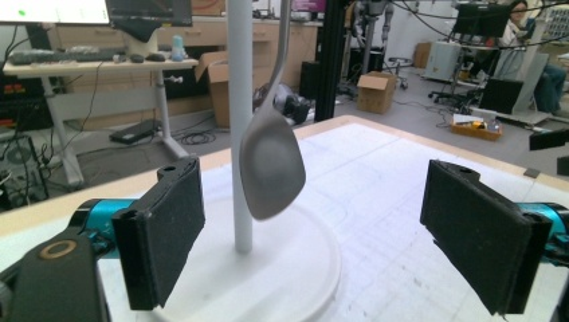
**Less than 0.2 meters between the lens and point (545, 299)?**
no

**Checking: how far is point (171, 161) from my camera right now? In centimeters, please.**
188.1 centimeters

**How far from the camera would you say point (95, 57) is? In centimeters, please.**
140.4 centimeters

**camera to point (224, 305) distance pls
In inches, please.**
10.0 inches

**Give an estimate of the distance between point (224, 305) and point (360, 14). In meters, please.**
3.704 meters

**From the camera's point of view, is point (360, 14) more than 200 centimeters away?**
yes

